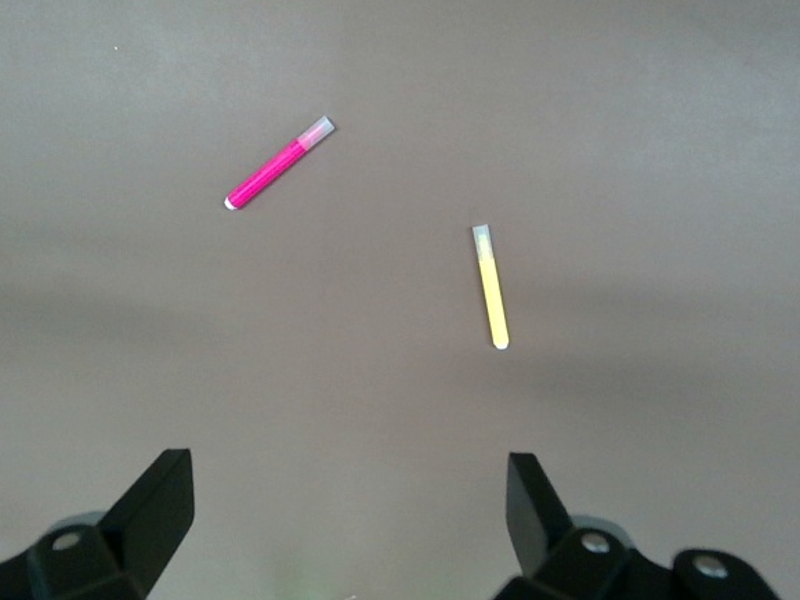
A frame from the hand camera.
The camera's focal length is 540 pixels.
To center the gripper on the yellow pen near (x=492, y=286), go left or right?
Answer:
Right
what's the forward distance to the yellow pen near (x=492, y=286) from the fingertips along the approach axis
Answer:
About 39.0 centimeters
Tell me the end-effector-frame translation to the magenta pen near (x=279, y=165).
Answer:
Left: 9.6 centimeters, up: 12.0 centimeters, forward: 37.9 centimeters
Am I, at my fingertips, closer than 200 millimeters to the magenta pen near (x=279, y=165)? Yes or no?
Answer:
No
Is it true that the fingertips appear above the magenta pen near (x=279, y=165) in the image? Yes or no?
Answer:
No
